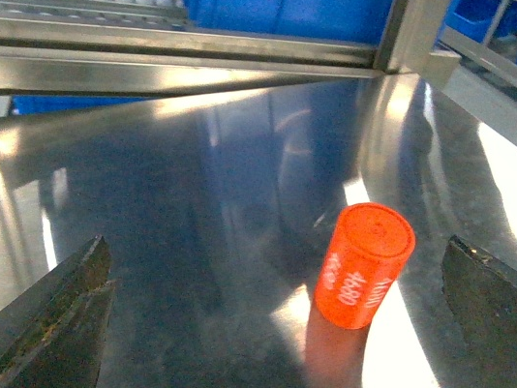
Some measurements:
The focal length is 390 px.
Measure the width of the capacitor located at [365, 264] from the image. Answer in inches. Just the number. Answer: 1.7
Tell me the distance from the viewpoint to the capacitor located at [365, 264]. Answer in inches. Just the number. Answer: 9.2
